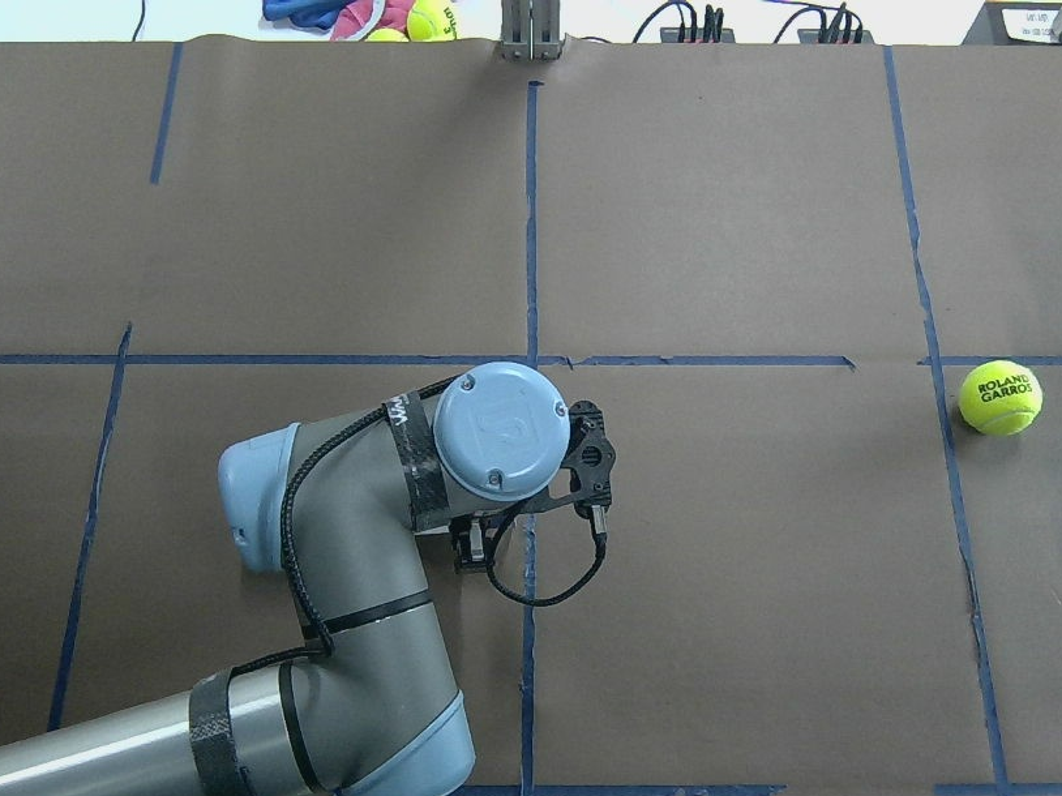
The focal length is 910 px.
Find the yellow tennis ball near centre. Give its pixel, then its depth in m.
(996, 397), 0.823 m
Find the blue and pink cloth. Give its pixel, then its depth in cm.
(346, 17), 116.6 cm
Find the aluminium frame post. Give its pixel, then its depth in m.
(531, 29), 0.992 m
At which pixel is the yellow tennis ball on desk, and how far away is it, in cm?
(425, 20), 111.6 cm
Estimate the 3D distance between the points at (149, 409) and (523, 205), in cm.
42.8
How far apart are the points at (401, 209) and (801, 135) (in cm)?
44.1
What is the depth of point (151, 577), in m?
0.818
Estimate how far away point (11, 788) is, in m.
0.463
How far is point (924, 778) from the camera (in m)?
0.763
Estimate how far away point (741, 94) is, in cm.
101.7
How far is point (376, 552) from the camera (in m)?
0.498
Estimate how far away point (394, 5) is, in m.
1.157
